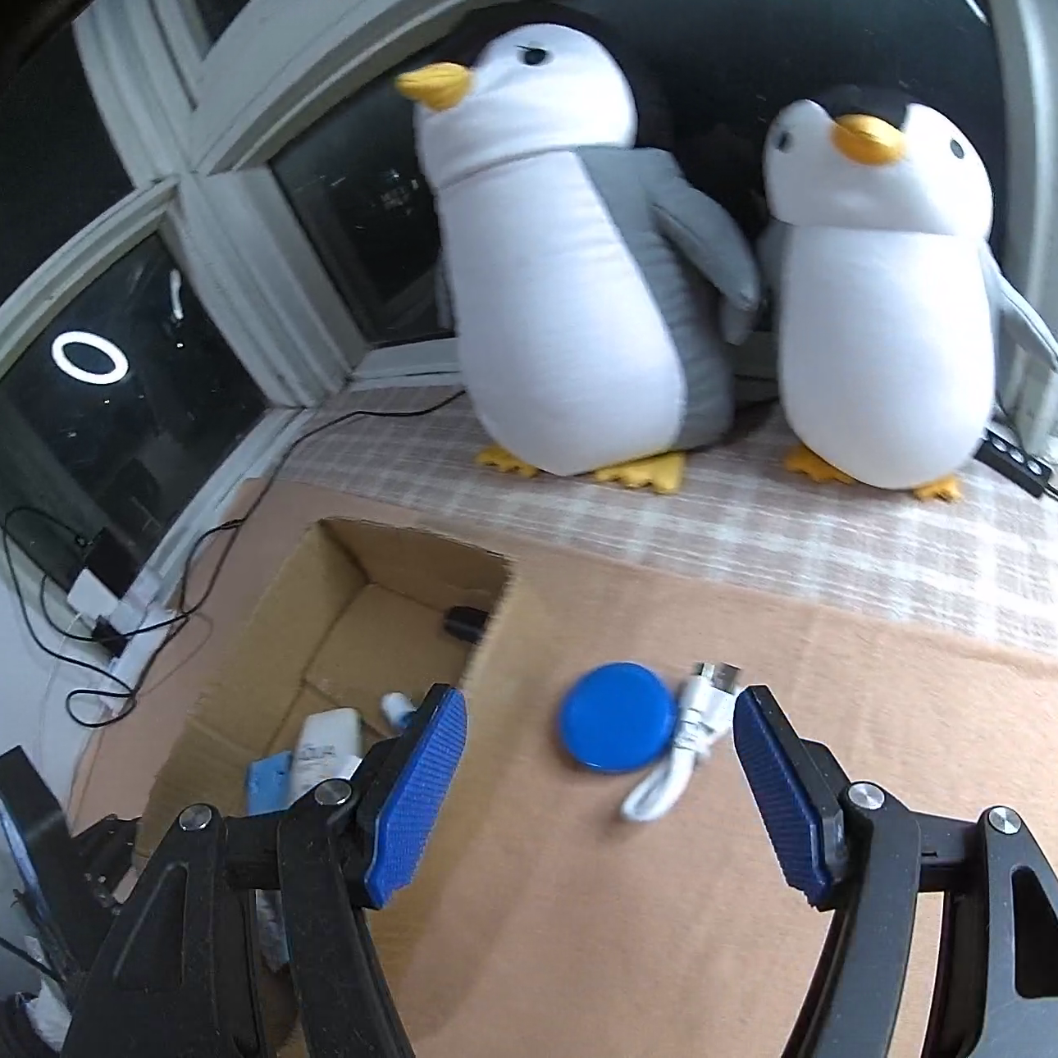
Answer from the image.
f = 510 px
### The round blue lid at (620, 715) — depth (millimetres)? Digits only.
209

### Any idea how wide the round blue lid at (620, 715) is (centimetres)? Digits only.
5.0

